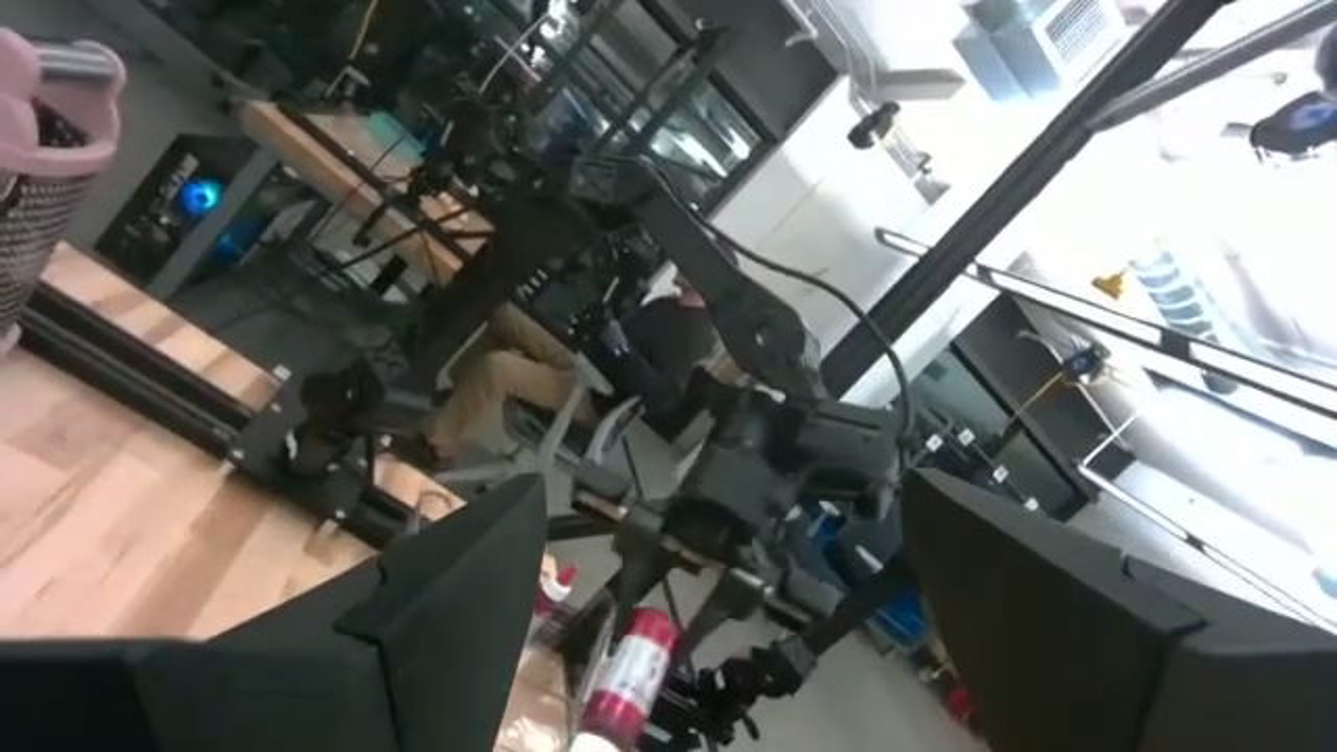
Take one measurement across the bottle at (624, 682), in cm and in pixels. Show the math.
True span ≈ 3.4 cm
Edge pixels: (601, 673), (657, 696)
Apparent span = sqrt((657 - 601)^2 + (696 - 673)^2) = 61 px
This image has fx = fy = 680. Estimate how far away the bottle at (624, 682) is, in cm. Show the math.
Depth = focal length * true span / apparent span = 680 * 3.4 / 61 = 37.9 cm
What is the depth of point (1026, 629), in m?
0.077
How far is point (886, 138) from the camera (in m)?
4.314
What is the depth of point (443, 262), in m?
1.899
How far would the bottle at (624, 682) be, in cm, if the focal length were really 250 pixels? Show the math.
Depth = focal length * true span / apparent span = 250 * 3.4 / 61 = 13.9 cm
